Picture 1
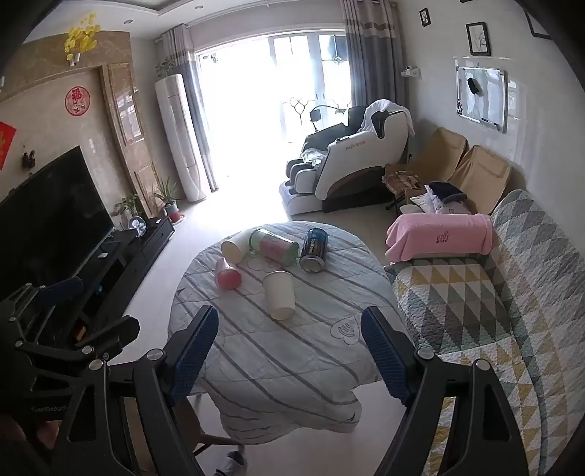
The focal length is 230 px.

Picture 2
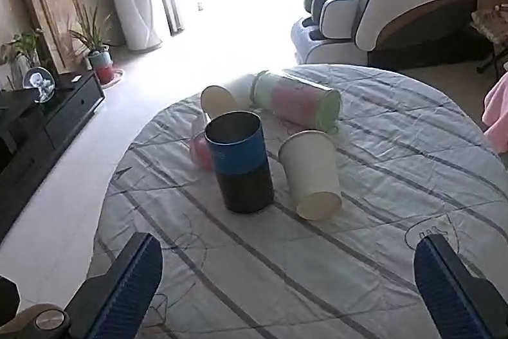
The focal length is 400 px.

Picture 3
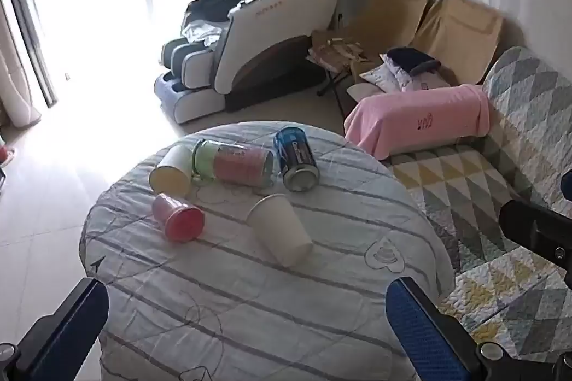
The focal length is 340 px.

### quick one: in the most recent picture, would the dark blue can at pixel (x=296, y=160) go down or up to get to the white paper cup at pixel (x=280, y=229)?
Down.

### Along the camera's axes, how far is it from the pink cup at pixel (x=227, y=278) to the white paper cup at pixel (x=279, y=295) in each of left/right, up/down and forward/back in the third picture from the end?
0.133 metres to the right, then 0.024 metres down, then 0.082 metres back.

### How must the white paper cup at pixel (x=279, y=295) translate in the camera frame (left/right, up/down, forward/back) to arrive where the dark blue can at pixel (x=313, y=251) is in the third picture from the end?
0.081 metres to the right, then 0.089 metres up, then 0.089 metres forward.

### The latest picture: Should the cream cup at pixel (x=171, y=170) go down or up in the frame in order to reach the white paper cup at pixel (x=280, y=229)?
Down.

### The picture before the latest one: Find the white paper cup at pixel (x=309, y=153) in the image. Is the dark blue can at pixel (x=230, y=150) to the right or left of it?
Left.

